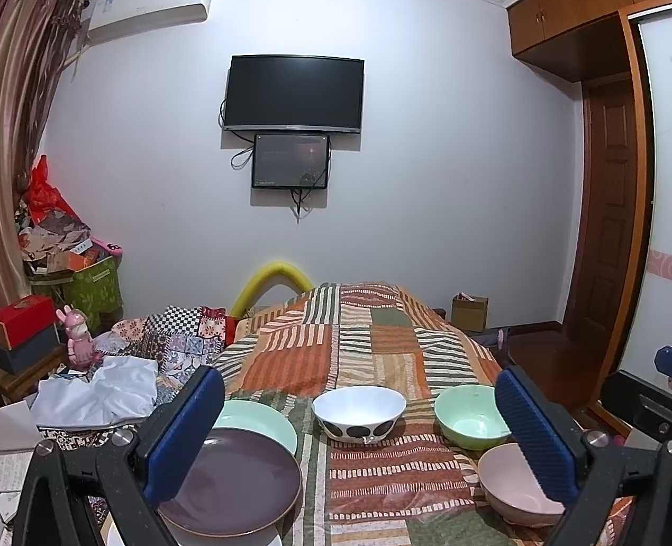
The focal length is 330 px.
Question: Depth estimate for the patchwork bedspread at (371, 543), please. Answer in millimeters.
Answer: 254 millimeters.

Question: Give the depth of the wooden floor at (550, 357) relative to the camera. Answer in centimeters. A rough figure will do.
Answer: 181 centimeters.

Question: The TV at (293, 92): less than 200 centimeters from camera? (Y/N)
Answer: Y.

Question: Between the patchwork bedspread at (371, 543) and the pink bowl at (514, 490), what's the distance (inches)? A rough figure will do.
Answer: 8 inches.

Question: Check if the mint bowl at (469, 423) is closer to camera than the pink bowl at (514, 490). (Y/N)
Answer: N.

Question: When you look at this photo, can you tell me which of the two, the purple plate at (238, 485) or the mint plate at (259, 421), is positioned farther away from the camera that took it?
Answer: The mint plate.

